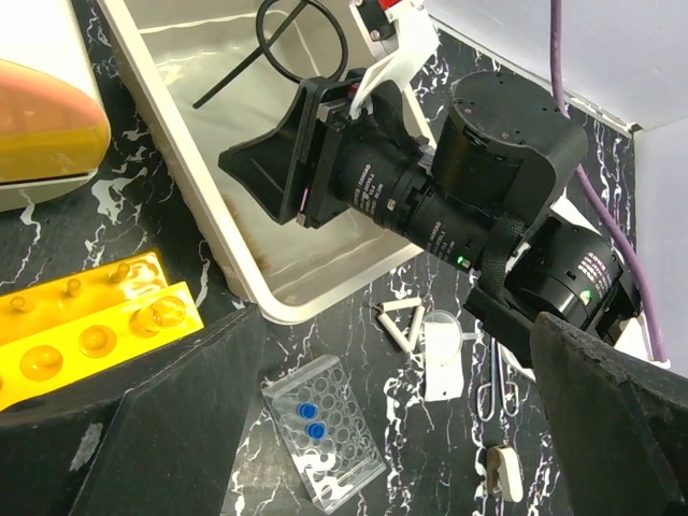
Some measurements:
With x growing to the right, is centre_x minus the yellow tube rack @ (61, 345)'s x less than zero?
no
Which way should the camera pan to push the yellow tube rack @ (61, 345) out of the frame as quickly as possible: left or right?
right
